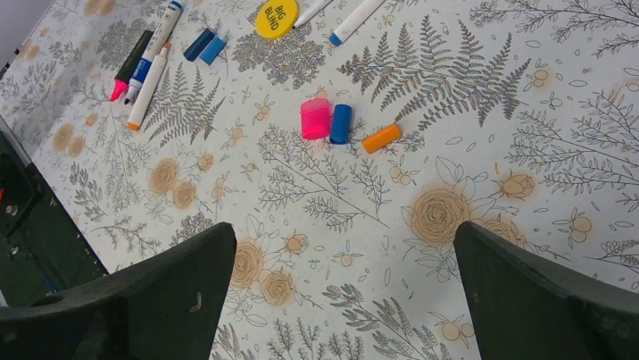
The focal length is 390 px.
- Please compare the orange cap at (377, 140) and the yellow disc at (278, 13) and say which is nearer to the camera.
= orange cap
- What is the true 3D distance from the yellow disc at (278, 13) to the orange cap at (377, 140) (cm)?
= 19.3
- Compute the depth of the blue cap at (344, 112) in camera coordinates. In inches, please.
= 12.6
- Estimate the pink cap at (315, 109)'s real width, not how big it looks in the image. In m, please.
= 0.025
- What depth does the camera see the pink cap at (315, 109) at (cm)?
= 32.9
